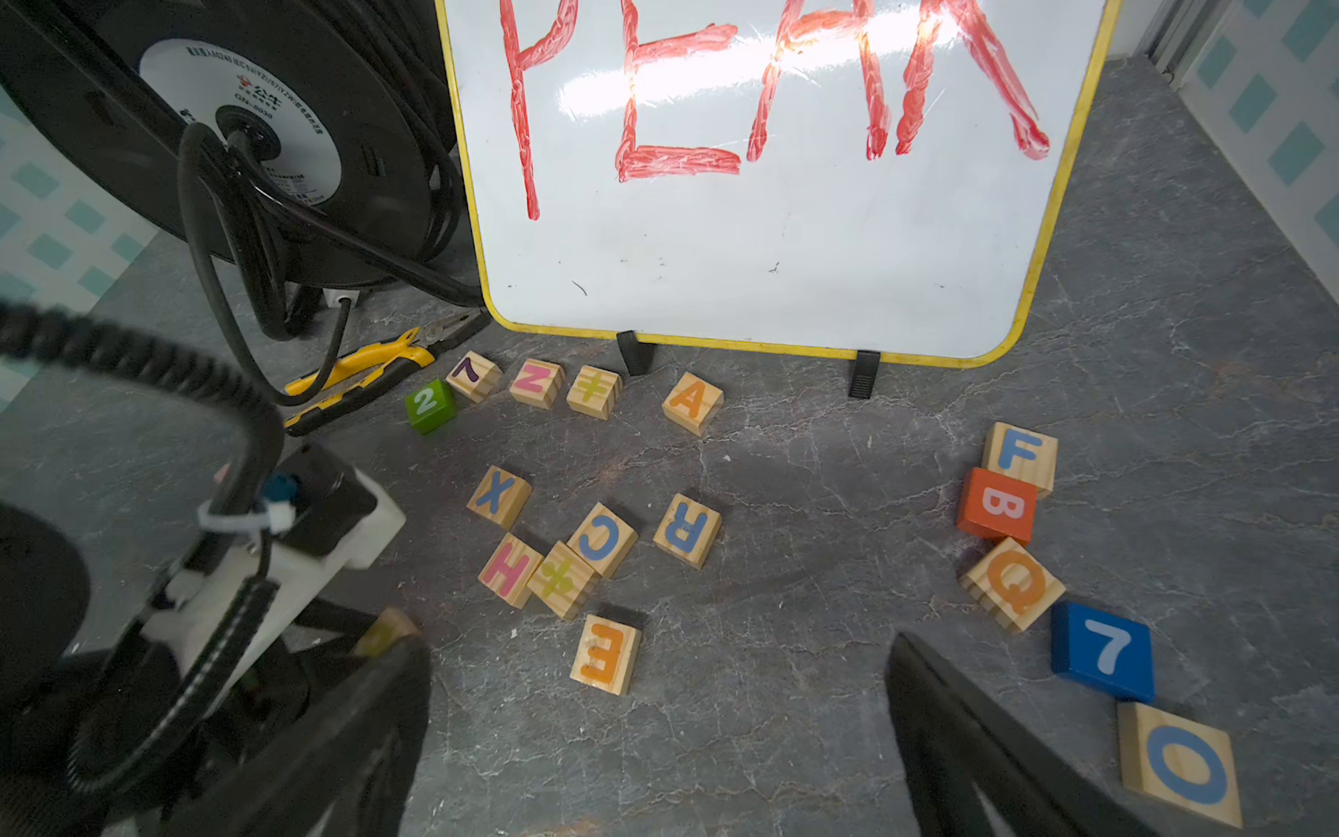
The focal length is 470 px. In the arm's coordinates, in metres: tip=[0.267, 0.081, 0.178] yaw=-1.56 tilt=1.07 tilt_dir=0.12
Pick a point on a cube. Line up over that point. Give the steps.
Cube: pixel (429, 408)
Where the gripper would land: (727, 717)
Offset right in the image ≈ -0.207 m
Offset up in the image ≈ 0.184 m
Image right, in the arm's axes = (cos(yaw), sin(yaw)) = (cos(-1.56), sin(-1.56)) = (0.011, -1.000)
Image up, in the arm's axes = (-sin(yaw), cos(yaw)) = (1.000, 0.011)
Move = offset right · image right + offset up · image up = -0.207 · (0.011, -1.000) + 0.184 · (1.000, 0.011) = (0.182, 0.209) m
New position = tip + move = (0.267, 0.081) + (0.182, 0.209) = (0.449, 0.290) m
Length of the move = √(0.182² + 0.209²) = 0.277 m
Lined up already (within 0.02 m)? 0.277 ≥ 0.02, so no
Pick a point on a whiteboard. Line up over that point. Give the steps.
Whiteboard: pixel (816, 193)
Where the gripper would land: (727, 717)
Offset right in the image ≈ 0.078 m
Offset up in the image ≈ 0.238 m
Image right, in the arm's axes = (cos(yaw), sin(yaw)) = (cos(-1.56), sin(-1.56)) = (0.011, -1.000)
Image up, in the arm's axes = (-sin(yaw), cos(yaw)) = (1.000, 0.011)
Move = offset right · image right + offset up · image up = 0.078 · (0.011, -1.000) + 0.238 · (1.000, 0.011) = (0.239, -0.075) m
New position = tip + move = (0.267, 0.081) + (0.239, -0.075) = (0.506, 0.006) m
Length of the move = √(0.239² + (-0.075)²) = 0.250 m
Lined up already (within 0.02 m)? 0.250 ≥ 0.02, so no
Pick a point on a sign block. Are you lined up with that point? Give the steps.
Sign block: pixel (607, 652)
Where the gripper would land: (727, 717)
Offset right in the image ≈ -0.060 m
Offset up in the image ≈ 0.027 m
Image right, in the arm's axes = (cos(yaw), sin(yaw)) = (cos(-1.56), sin(-1.56)) = (0.011, -1.000)
Image up, in the arm's axes = (-sin(yaw), cos(yaw)) = (1.000, 0.011)
Move = offset right · image right + offset up · image up = -0.060 · (0.011, -1.000) + 0.027 · (1.000, 0.011) = (0.026, 0.060) m
New position = tip + move = (0.267, 0.081) + (0.026, 0.060) = (0.293, 0.141) m
Length of the move = √(0.026² + 0.060²) = 0.065 m
Lined up (within 0.02 m)? 0.065 ≥ 0.02, so no
